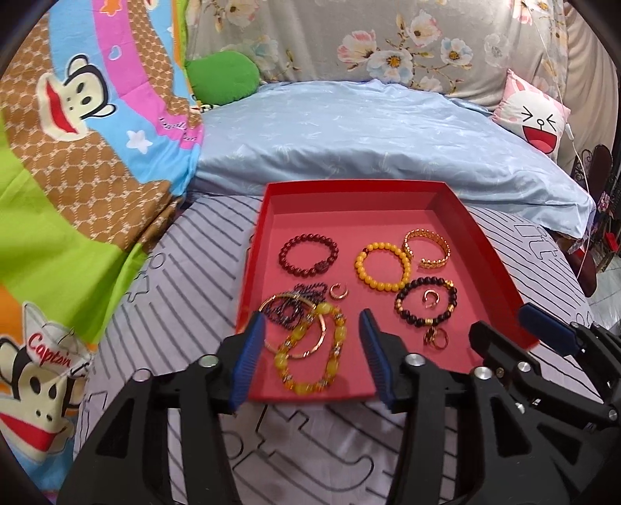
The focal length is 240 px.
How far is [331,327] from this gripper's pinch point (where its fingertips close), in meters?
0.081

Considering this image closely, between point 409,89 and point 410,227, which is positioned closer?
point 410,227

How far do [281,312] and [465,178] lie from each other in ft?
1.378

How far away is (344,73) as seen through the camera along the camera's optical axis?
0.872 meters

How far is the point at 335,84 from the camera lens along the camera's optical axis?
0.833 meters

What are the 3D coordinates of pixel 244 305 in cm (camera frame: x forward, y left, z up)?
(17.6, 5.1, -4.0)

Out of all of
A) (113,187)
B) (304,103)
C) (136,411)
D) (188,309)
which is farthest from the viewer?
(304,103)

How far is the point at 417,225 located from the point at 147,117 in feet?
1.823

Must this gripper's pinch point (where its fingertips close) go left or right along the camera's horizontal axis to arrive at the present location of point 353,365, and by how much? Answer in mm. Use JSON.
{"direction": "right", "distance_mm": 36}

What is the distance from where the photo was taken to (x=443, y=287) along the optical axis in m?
0.223

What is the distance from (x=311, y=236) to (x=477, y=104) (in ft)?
3.961

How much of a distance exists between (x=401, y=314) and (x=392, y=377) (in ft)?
0.483

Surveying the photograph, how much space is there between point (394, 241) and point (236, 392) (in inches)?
9.77

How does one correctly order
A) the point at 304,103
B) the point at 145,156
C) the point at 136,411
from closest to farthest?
the point at 136,411 < the point at 145,156 < the point at 304,103

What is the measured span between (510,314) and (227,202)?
390 millimetres

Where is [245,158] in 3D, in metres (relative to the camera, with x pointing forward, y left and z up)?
(0.395, 0.116, 0.168)

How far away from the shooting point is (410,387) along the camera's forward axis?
65mm

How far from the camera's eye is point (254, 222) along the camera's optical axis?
0.313m

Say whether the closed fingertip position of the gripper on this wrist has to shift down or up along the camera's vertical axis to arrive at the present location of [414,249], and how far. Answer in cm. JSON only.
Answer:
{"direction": "up", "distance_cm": 3.9}

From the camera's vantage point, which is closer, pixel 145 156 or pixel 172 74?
pixel 145 156

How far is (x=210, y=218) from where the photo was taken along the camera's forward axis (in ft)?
1.067

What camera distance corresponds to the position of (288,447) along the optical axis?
134 mm

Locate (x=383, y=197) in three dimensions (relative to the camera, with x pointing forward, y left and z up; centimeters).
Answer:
(30.1, -9.6, 7.2)

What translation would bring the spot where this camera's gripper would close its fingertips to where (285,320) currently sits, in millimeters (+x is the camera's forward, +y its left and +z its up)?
(74, 22, -25)

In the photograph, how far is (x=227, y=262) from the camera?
26.5 cm

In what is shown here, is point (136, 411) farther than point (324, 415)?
No

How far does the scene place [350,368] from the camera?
177mm
